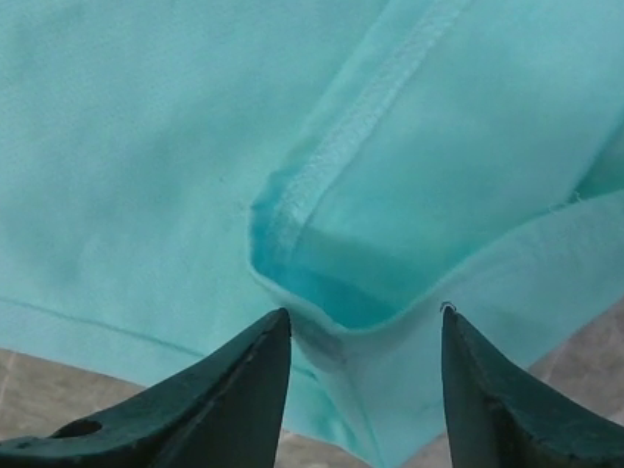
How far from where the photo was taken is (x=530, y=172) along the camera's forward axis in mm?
164

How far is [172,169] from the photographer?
17.4cm

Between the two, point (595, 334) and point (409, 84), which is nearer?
point (409, 84)

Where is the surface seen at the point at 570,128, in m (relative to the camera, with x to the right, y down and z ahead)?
(0.074, -0.030, 0.160)

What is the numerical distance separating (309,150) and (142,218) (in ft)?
0.18

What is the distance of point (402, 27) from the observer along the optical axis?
6.12 inches

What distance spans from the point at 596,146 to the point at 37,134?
16.0 centimetres

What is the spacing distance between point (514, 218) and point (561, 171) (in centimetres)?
1.9

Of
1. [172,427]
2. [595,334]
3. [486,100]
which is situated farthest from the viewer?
[595,334]

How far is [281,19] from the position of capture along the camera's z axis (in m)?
0.16

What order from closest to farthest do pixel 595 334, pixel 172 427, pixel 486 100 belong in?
pixel 172 427, pixel 486 100, pixel 595 334

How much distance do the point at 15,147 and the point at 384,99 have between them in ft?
0.35

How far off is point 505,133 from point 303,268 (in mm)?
72

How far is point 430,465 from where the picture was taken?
0.680 ft

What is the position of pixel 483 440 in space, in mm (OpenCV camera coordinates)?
(25, 30, 80)

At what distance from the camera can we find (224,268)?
0.18 metres

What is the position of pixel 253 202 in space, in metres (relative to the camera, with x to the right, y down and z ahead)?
(-0.017, -0.009, 0.175)

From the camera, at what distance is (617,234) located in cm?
16.3

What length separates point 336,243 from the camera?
0.578ft

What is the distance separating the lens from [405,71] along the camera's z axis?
159mm

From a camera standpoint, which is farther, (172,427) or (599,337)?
(599,337)

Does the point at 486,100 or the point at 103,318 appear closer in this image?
the point at 486,100

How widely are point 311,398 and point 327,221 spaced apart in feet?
0.20
